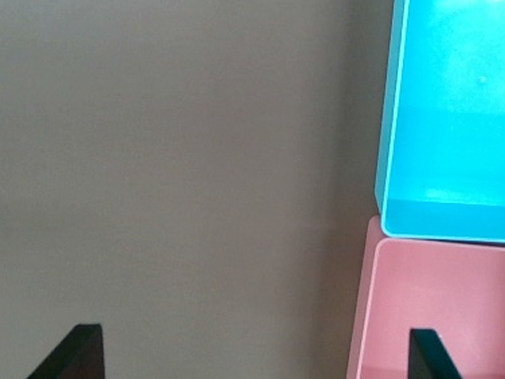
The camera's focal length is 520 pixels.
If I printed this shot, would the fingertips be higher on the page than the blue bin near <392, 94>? No.
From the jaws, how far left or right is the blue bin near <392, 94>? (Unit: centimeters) The left/right displacement of the blue bin near <392, 94> relative to the tool tip is 11.6 cm right.
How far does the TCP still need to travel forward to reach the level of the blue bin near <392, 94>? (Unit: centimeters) In the gripper's forward direction, the gap from the tips to the blue bin near <392, 94> measures 38.3 cm.
